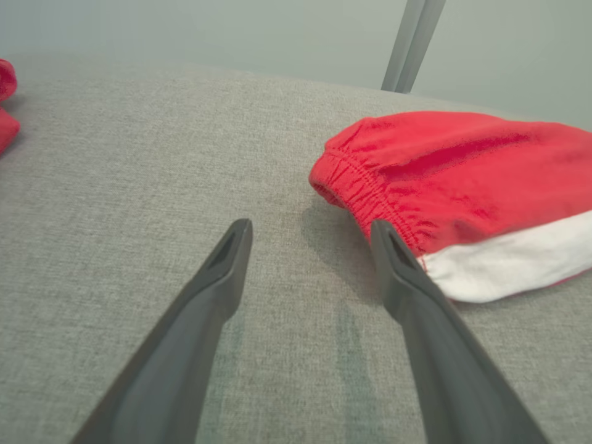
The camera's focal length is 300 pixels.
- Work out how far the spot at pixel (37,23) is from the camera's viewpoint.
- 54.6 centimeters
- Of the garment near (496,179) and the spot at pixel (242,66), which lies nearer to the camera?
- The garment near (496,179)
- What's the straight distance from the garment near (496,179) over to the spot at pixel (178,174)?
- 17.3 centimeters
- What's farther from the viewpoint: the spot at pixel (178,174) or the spot at pixel (415,183)?
- The spot at pixel (178,174)
- I want the one farther from the camera, the spot at pixel (322,73) or the spot at pixel (417,234).
- The spot at pixel (322,73)
- Estimate how far from the lens the spot at pixel (451,183) is.
- 14.1 centimeters
